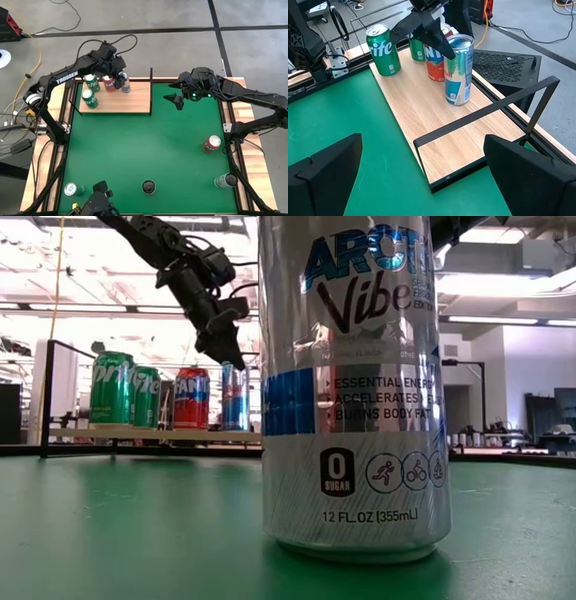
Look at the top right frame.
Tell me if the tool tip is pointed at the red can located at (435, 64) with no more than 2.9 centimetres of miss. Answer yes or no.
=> no
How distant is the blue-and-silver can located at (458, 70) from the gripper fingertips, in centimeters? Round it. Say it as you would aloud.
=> twenty-seven centimetres
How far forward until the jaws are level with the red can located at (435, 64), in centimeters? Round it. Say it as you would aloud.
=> thirty-five centimetres
